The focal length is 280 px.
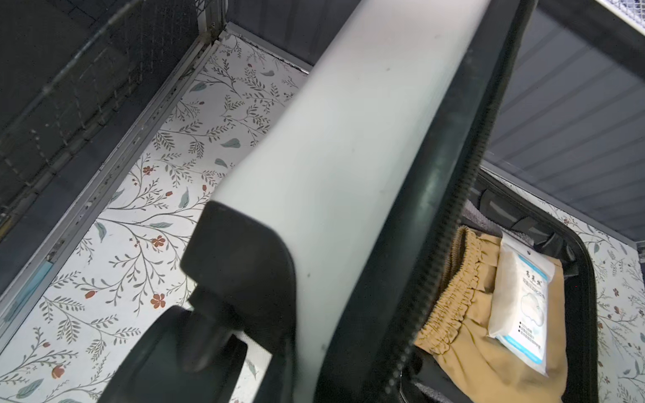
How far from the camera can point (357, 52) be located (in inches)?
4.29

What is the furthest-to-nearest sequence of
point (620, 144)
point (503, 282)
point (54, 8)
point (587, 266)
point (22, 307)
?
point (620, 144) > point (587, 266) > point (503, 282) > point (22, 307) > point (54, 8)

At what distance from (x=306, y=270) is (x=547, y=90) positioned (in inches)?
24.32

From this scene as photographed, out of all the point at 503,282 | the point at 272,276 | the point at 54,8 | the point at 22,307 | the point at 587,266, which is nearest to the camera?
the point at 272,276

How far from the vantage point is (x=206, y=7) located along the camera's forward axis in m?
0.525

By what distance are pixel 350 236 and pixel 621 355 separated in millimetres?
837

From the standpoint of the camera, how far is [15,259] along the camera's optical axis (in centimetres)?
35.6

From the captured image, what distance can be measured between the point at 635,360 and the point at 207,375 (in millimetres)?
895

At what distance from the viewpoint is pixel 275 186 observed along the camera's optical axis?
94mm

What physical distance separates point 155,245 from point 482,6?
445mm

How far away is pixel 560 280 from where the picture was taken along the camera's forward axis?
0.488 meters

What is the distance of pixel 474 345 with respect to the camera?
15.30 inches

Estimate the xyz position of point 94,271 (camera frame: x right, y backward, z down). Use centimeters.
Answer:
(-30.1, -37.7, 8.5)

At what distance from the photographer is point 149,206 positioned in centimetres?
42.0

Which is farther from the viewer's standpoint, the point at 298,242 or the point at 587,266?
the point at 587,266

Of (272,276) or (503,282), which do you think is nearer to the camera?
(272,276)

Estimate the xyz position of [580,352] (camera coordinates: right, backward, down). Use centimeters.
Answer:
(39.9, -44.1, 21.8)

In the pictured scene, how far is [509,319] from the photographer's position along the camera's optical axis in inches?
15.63

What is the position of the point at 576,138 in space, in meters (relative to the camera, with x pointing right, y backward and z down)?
(0.511, -0.559, -0.120)

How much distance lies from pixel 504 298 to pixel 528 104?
353mm

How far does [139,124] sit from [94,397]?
0.349 meters

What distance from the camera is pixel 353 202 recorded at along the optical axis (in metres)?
0.090

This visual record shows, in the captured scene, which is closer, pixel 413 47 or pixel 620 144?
pixel 413 47
